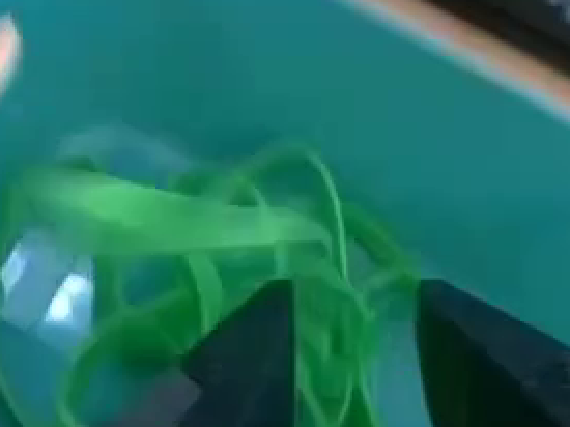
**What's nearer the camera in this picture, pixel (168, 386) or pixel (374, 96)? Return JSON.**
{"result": "pixel (168, 386)"}

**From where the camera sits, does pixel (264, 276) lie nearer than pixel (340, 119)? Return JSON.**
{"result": true}

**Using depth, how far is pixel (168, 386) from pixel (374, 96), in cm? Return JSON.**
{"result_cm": 10.0}

